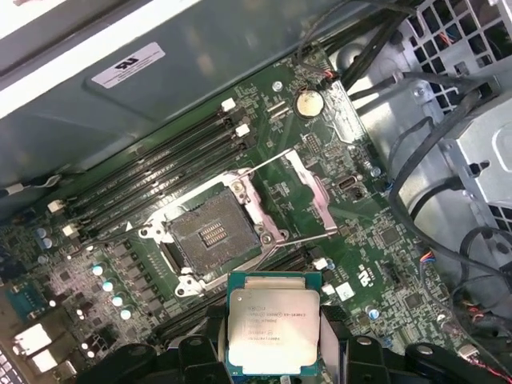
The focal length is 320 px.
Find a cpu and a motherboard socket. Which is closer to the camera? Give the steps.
Cpu: at (274, 321), depth ≈ 14.4 cm
Motherboard socket: at (209, 234), depth ≈ 25.1 cm
Comparison: 14.4 < 25.1
Closer to the camera: cpu
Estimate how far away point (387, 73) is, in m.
0.26
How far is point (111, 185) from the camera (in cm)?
24.8
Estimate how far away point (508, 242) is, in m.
0.26
